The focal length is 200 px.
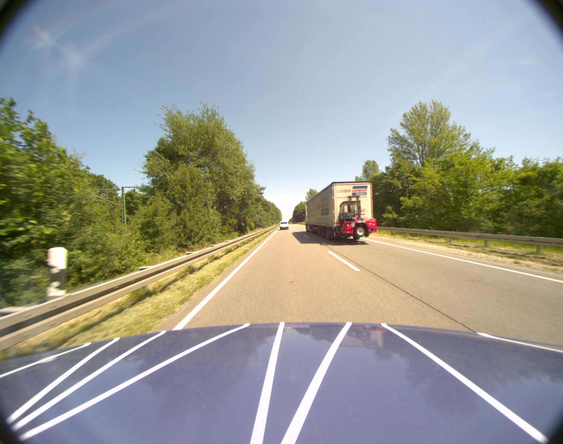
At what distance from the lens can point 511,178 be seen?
14.3m

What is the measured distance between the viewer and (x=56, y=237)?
4153mm

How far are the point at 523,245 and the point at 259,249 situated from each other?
12147 mm

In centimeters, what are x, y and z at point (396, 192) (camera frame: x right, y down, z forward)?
(1591, -445, 2767)

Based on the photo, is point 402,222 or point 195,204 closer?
point 195,204

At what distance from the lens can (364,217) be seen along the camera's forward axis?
11.0 meters

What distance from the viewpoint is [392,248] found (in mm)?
10708

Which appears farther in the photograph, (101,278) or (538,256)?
(538,256)

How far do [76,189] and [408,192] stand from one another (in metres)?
31.1

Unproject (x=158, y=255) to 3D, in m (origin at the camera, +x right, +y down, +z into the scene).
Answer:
(-5.74, 1.44, 9.13)

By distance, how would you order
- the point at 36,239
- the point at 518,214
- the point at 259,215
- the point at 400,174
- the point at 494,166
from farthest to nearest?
the point at 259,215 > the point at 400,174 > the point at 494,166 > the point at 518,214 > the point at 36,239

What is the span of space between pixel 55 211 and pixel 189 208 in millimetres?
7103

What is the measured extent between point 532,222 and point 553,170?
3533 mm

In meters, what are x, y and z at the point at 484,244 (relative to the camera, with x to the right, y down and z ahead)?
(10.25, 1.05, 10.02)

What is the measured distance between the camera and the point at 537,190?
12.8 meters

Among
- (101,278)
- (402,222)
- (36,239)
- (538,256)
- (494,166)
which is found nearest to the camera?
(36,239)

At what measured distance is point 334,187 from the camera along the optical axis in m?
12.1

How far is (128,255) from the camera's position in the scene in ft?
23.4

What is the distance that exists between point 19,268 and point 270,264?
6355 mm

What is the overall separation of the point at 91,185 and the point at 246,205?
21708 mm

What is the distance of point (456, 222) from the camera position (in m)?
15.9

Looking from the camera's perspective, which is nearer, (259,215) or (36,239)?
(36,239)

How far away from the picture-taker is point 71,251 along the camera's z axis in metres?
4.64
